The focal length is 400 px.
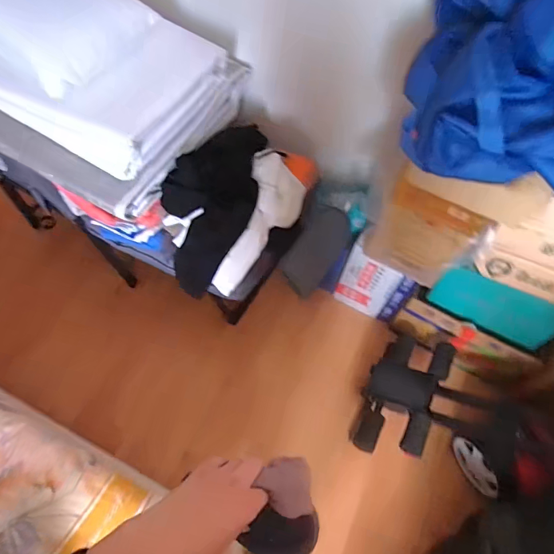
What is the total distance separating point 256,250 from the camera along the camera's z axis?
42.18 inches

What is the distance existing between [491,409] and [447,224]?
0.64 metres

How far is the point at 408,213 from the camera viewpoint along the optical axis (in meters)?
0.96

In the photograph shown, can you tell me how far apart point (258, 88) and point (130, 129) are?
0.40m

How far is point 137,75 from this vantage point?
100.0 cm

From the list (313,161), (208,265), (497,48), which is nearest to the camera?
(497,48)

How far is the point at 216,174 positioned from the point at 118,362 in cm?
79.6

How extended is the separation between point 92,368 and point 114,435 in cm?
25.5

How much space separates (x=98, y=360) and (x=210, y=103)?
3.134ft

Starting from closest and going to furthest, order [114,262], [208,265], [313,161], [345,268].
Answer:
[208,265] < [313,161] < [345,268] < [114,262]

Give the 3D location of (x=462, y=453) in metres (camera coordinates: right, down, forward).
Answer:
(0.576, 0.550, 1.233)

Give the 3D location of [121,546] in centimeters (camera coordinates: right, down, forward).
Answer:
(-12.8, 22.2, 32.6)

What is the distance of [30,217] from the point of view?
1.53 meters

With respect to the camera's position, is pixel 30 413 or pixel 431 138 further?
pixel 30 413

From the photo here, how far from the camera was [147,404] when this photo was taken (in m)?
1.34

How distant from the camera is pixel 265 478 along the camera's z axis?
0.41 meters

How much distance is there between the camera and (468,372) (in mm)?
1304

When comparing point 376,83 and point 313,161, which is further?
point 313,161

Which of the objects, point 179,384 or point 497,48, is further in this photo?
point 179,384

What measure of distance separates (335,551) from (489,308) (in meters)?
0.83

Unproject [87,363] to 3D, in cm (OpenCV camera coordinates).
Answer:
(-67.3, 30.8, 140.8)

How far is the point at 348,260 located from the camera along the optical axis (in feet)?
4.34

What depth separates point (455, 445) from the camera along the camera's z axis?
4.114ft
